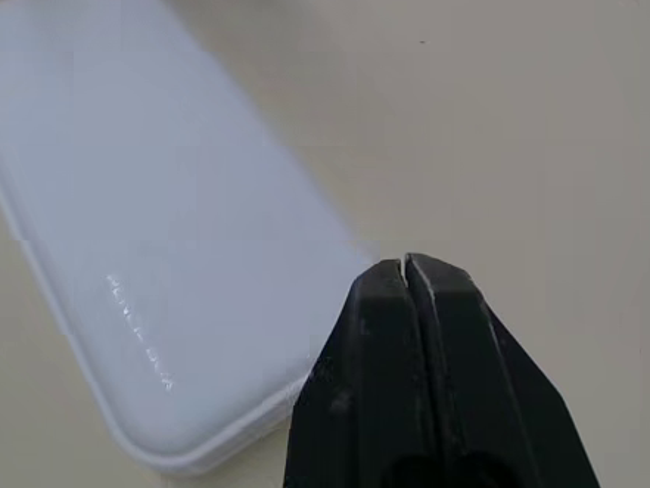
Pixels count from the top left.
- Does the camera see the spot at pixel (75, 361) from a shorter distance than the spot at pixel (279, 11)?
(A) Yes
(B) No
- A
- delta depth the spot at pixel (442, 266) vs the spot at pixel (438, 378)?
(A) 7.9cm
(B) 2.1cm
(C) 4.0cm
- B
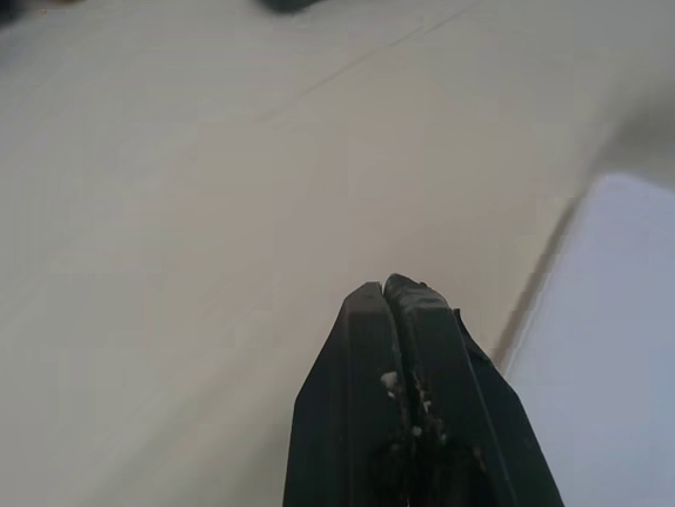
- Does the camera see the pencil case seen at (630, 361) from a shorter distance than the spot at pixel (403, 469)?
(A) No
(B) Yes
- A
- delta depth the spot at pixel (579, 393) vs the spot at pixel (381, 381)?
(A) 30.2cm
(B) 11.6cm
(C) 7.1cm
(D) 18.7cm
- B
